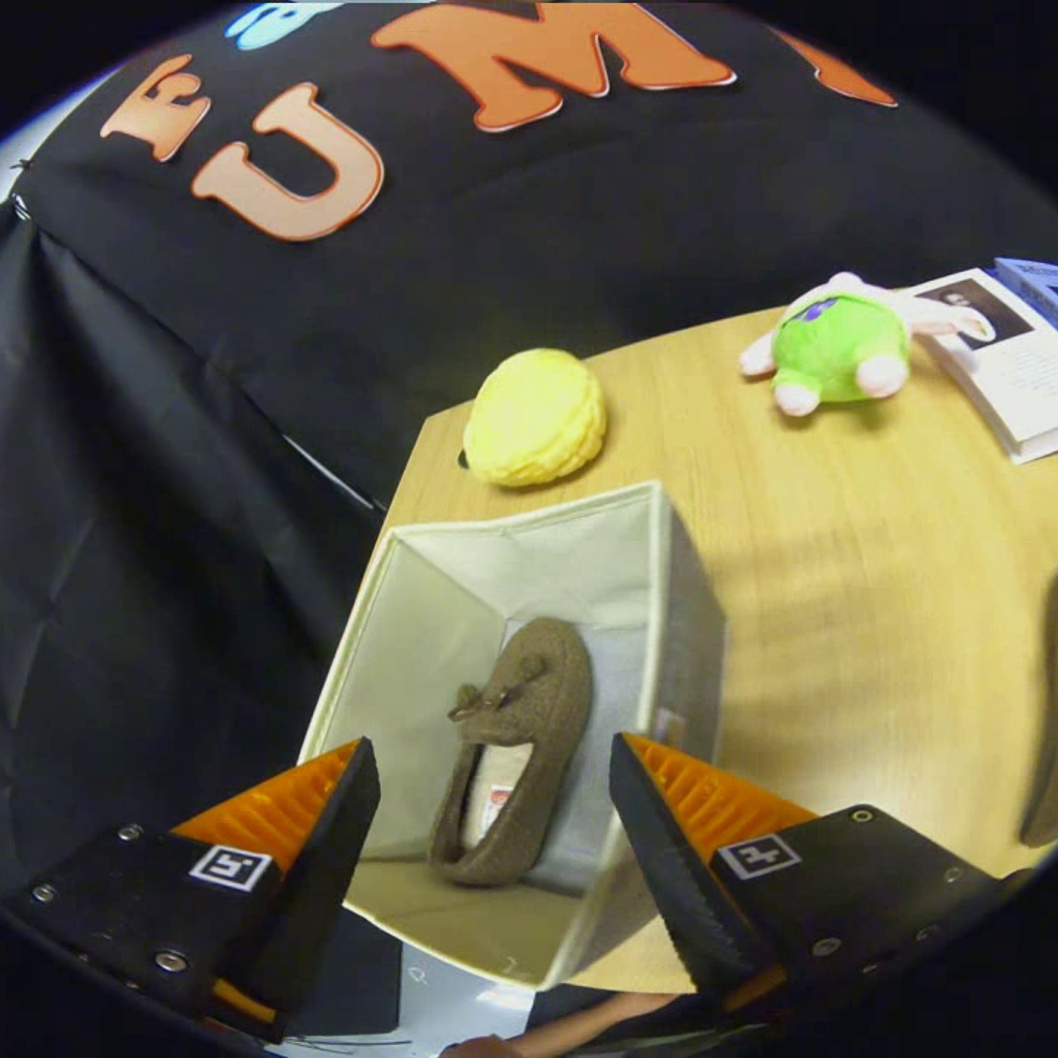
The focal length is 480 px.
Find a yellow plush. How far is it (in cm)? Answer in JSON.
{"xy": [535, 420], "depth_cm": 44.4}
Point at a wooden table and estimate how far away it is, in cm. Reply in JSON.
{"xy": [858, 559], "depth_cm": 27.7}
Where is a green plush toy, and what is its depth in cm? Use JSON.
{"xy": [838, 346], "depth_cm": 26.5}
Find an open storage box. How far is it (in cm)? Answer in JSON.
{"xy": [434, 616], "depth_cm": 31.2}
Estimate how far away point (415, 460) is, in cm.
76.6
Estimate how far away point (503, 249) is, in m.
0.515
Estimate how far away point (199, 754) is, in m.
0.647
